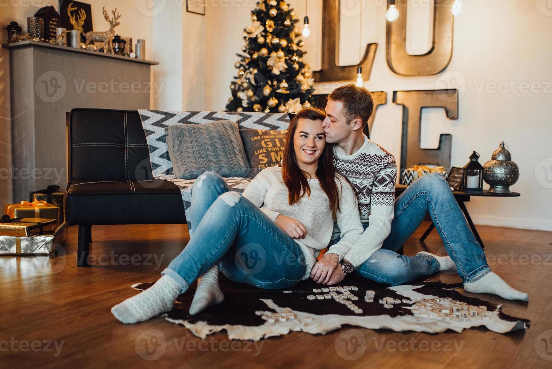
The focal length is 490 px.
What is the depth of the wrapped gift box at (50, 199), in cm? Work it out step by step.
Edge pixels: (30, 193), (64, 221)
True span ≈ 30.6 cm
Apparent span = sqrt((64 - 30)^2 + (221 - 193)^2) = 44 px
Distance = focal length * true span / apparent span = 490 * 30.6 / 44 = 340.8 cm
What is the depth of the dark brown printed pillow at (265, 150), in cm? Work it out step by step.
Edge pixels: (251, 128), (251, 178)
True span ≈ 30.9 cm
Apparent span = 178 - 128 = 50 px
Distance = focal length * true span / apparent span = 490 * 30.9 / 50 = 302.8 cm
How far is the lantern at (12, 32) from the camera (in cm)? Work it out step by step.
Edge pixels: (12, 21), (12, 42)
True span ≈ 16.0 cm
Apparent span = 42 - 21 = 21 px
Distance = focal length * true span / apparent span = 490 * 16.0 / 21 = 373.3 cm
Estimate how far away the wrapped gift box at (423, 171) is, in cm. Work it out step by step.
Edge pixels: (401, 179), (446, 170)
True span ≈ 32.1 cm
Apparent span = sqrt((446 - 401)^2 + (179 - 170)^2) = 46 px
Distance = focal length * true span / apparent span = 490 * 32.1 / 46 = 341.9 cm
